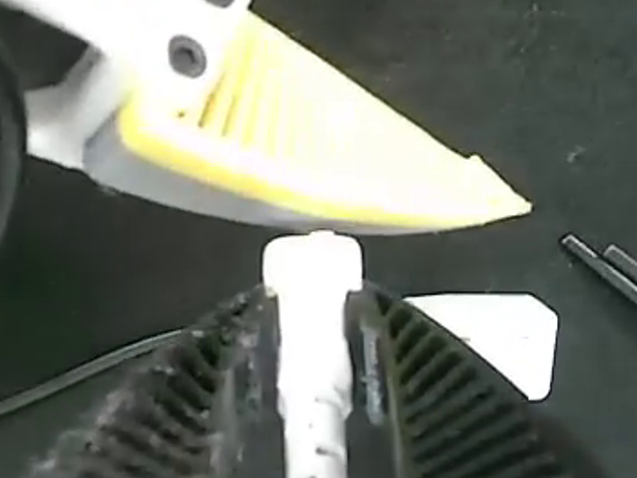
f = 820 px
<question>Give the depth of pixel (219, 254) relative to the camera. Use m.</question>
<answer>0.247</answer>
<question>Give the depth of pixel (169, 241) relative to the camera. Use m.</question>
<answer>0.243</answer>
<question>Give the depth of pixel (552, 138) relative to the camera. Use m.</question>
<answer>0.255</answer>
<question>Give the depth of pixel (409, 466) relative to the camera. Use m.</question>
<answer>0.097</answer>
